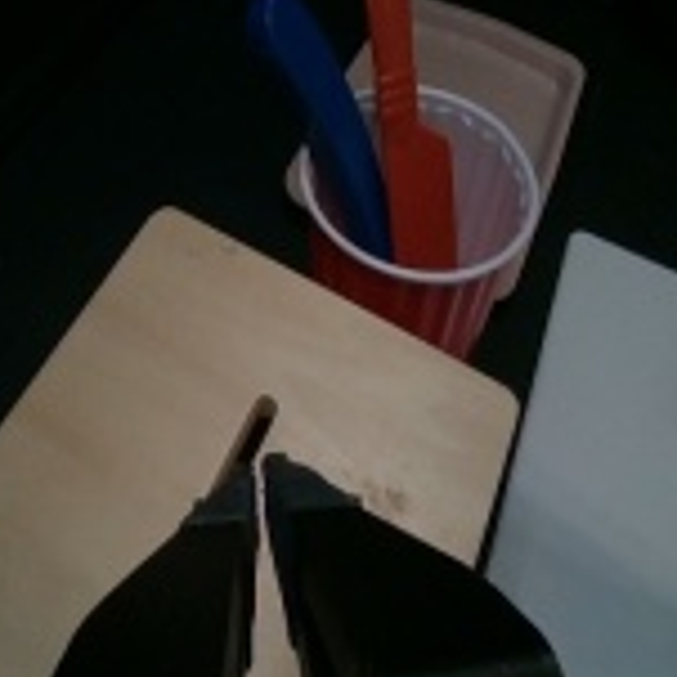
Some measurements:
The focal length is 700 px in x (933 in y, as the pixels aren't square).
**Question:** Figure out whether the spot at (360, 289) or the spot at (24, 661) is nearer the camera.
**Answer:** The spot at (24, 661), by the look of it.

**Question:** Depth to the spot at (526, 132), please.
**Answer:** Approximately 50.1 cm.

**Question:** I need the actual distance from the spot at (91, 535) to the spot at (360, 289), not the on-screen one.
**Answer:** Looks like 12.7 cm.

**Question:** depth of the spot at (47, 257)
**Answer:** Maybe 40.0 cm.

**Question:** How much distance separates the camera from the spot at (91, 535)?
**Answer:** Around 19.8 cm.

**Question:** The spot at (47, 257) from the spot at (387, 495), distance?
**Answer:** Best guess: 27.2 cm.

